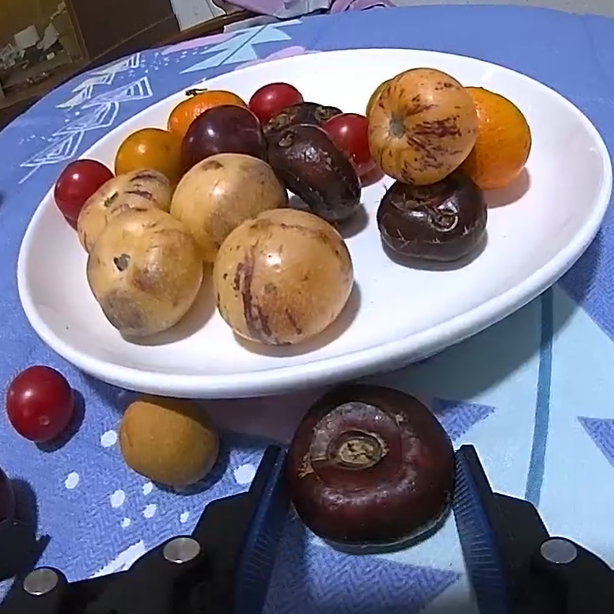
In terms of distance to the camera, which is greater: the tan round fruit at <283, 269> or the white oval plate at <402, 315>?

white oval plate

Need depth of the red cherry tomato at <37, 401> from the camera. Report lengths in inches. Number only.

5

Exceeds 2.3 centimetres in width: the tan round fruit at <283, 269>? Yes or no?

Yes.

